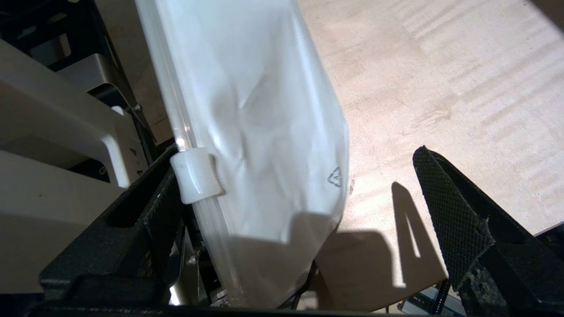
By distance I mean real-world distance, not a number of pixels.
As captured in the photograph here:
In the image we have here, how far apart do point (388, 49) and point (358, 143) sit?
0.240 feet

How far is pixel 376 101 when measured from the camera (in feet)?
0.628

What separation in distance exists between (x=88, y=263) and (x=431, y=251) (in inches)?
6.49

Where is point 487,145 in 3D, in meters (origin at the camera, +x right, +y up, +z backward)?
(0.125, 0.006, -0.171)

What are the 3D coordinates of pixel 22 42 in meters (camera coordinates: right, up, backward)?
(-0.370, 0.163, -0.407)

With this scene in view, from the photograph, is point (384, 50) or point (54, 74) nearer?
point (384, 50)

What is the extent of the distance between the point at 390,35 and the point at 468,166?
104 mm

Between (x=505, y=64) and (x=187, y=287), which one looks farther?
(x=187, y=287)

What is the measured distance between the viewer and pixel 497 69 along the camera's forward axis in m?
0.183

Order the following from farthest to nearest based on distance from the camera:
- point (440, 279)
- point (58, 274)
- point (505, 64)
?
point (505, 64) → point (440, 279) → point (58, 274)

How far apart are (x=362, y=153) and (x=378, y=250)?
0.196ft

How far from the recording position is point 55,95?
0.237 metres

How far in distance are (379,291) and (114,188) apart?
22.8 cm

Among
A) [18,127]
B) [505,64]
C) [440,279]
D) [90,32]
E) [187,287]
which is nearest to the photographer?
[440,279]

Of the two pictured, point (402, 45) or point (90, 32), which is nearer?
point (402, 45)

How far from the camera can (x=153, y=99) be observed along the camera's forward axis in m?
1.134

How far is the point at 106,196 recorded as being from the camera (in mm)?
235

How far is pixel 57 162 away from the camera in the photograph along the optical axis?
0.317 m

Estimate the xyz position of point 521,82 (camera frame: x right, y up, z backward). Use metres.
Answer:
(0.151, 0.046, -0.178)

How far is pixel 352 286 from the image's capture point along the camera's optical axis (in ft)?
0.540

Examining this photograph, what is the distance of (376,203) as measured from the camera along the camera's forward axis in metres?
0.174

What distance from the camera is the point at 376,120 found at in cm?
18.8

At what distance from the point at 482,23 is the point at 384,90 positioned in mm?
82
